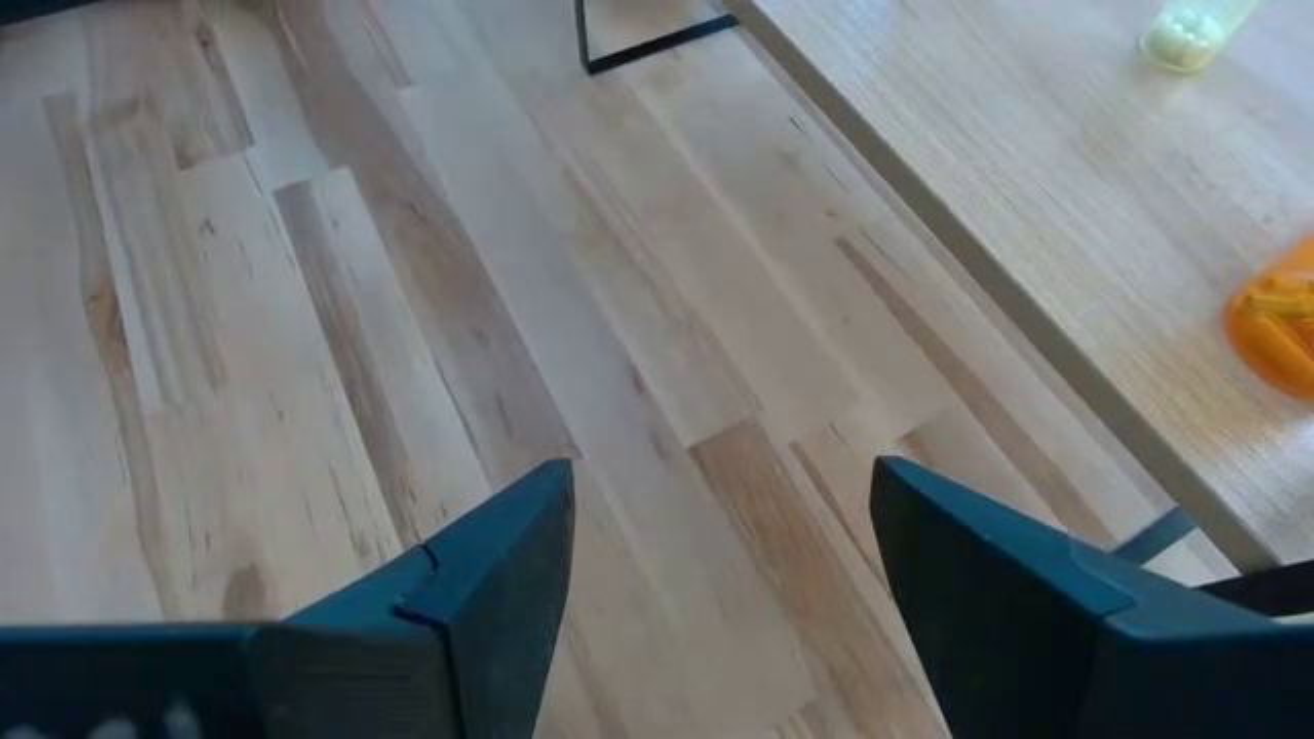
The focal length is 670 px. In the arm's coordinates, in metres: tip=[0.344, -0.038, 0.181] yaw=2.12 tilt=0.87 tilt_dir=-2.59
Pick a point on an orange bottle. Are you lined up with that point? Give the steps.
Orange bottle: at (1269, 308)
Going straight down, the gripper lands at: (697, 640)
Gap right in the image ~ 0.145 m
Gap up in the image ~ 0.061 m
Image right, in the arm's axes = (cos(yaw), sin(yaw)) = (cos(2.12), sin(2.12)) = (-0.522, 0.853)
Image up, in the arm's axes = (-sin(yaw), cos(yaw)) = (-0.853, -0.522)
Move = gap right * image right + gap up * image up = 0.145 * (-0.522, 0.853) + 0.061 * (-0.853, -0.522) = (-0.128, 0.092) m
Target = tip + move = (0.344, -0.038) + (-0.128, 0.092) = (0.216, 0.054) m
Distance to move = sqrt((-0.128)**2 + 0.092**2) = 0.158 m
Lined up (within 0.02 m)? 0.158 >= 0.02, so no
